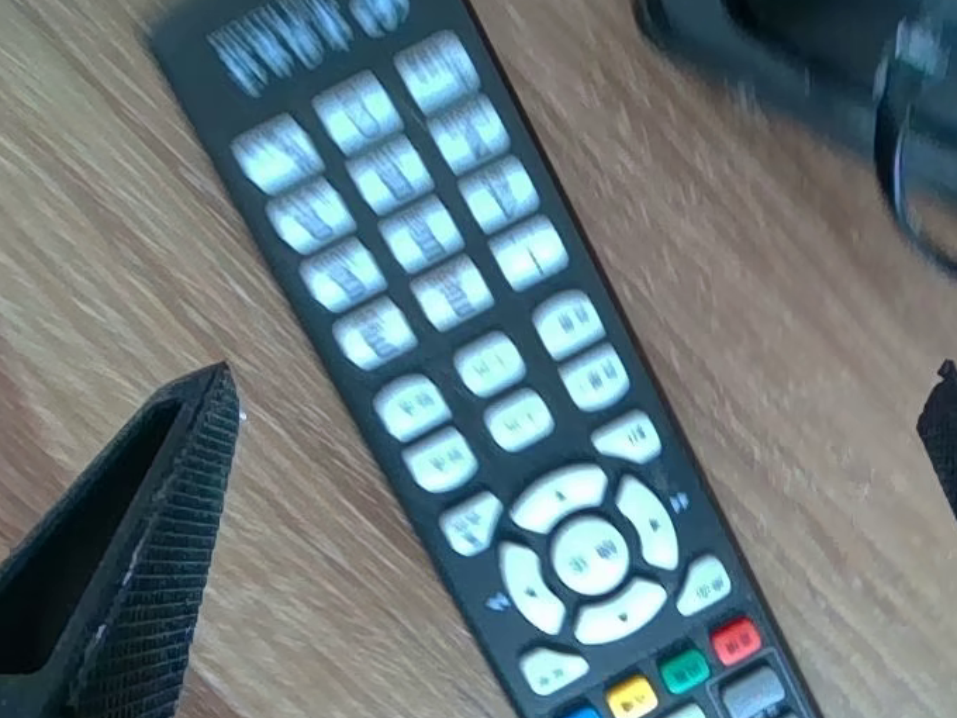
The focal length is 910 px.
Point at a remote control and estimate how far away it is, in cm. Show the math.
Location: (337, 79)
Opposite edges: (389, 481), (640, 352)
Size in the image = √((640 − 389)² + (481 − 352)²) = 282 px
Physical size ≈ 4.9 cm
Distance from the camera = focal length × physical size ÷ size in the image = 910 × 4.9 ÷ 282 = 15.8 cm
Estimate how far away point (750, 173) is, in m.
0.172
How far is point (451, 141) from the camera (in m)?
0.153
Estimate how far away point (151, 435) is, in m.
0.095
